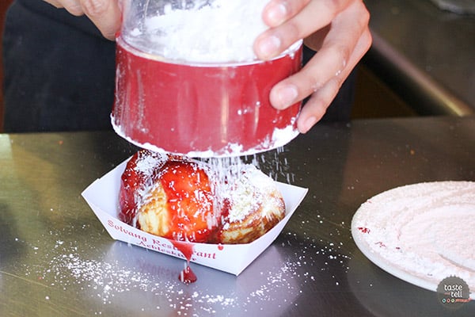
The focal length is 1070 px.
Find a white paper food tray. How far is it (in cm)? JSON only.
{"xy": [202, 252], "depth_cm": 64.6}
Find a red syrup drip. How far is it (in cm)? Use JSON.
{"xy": [188, 255], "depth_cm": 64.9}
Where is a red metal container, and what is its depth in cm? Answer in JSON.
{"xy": [201, 105], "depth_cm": 58.4}
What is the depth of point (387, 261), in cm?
65.8
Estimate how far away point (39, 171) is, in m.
0.77
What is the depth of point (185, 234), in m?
0.65
